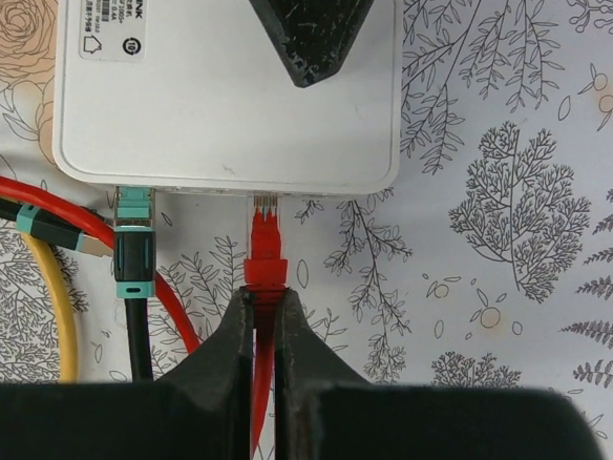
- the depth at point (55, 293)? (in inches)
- roughly 6.3in
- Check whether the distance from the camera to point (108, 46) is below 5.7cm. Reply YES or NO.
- NO
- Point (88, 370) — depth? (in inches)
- roughly 6.7in
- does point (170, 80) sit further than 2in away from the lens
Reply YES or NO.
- YES
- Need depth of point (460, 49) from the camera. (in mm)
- roughly 175mm
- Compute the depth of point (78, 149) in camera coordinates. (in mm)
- roughly 126mm
